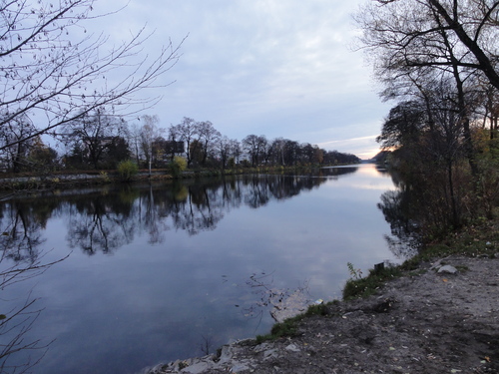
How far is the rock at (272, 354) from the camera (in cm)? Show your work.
Edge pixels: (263, 355), (278, 352)
True size ≈ 19.1 cm
Size in pixels = √((278 - 263)² + (355 - 352)²) = 15 px
Focal length ≈ 290 px
Distance = focal length × true size / size in pixels = 290 × 19.1 / 15 = 369.3 cm
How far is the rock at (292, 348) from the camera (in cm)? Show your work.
Edge pixels: (286, 346), (300, 349)
True size ≈ 19.5 cm
Size in pixels = √((300 - 286)² + (349 - 346)²) = 14 px
Distance = focal length × true size / size in pixels = 290 × 19.5 / 14 = 403.9 cm
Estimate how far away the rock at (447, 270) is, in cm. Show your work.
Edge pixels: (438, 269), (457, 270)
True size ≈ 38.5 cm
Size in pixels = √((457 - 438)² + (270 - 269)²) = 19 px
Distance = focal length × true size / size in pixels = 290 × 38.5 / 19 = 587.6 cm
